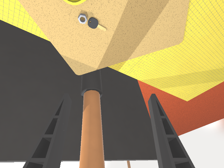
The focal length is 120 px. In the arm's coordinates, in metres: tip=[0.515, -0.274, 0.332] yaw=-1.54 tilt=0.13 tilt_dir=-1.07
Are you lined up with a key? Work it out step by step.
Key: at (94, 24)
Where the gripper would land: (98, 10)
Error right in the picture ≈ -0.012 m
Error up in the picture ≈ -0.032 m
Picture right, in the arm's axes = (cos(yaw), sin(yaw)) = (cos(-1.54), sin(-1.54)) = (0.031, -1.000)
Picture up, in the arm's axes = (-sin(yaw), cos(yaw)) = (1.000, 0.031)
Move = error right · picture right + error up · picture up = -0.012 · (0.031, -1.000) + (-0.032) · (1.000, 0.031) = (-0.032, 0.011) m
New position = tip + move = (0.515, -0.274) + (-0.032, 0.011) = (0.483, -0.263) m
Distance to move = √((-0.032)² + 0.011²) = 0.034 m
Lined up (within 0.02 m)? 0.034 ≥ 0.02, so no
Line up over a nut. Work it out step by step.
Nut: at (81, 21)
Where the gripper would land: (98, 10)
Error right in the picture ≈ -0.045 m
Error up in the picture ≈ -0.022 m
Picture right, in the arm's axes = (cos(yaw), sin(yaw)) = (cos(-1.54), sin(-1.54)) = (0.031, -1.000)
Picture up, in the arm's axes = (-sin(yaw), cos(yaw)) = (1.000, 0.031)
Move = error right · picture right + error up · picture up = -0.045 · (0.031, -1.000) + (-0.022) · (1.000, 0.031) = (-0.023, 0.044) m
New position = tip + move = (0.515, -0.274) + (-0.023, 0.044) = (0.492, -0.230) m
Distance to move = √((-0.023)² + 0.044²) = 0.050 m
Lined up before moving (within 0.02 m)? 0.050 ≥ 0.02, so no
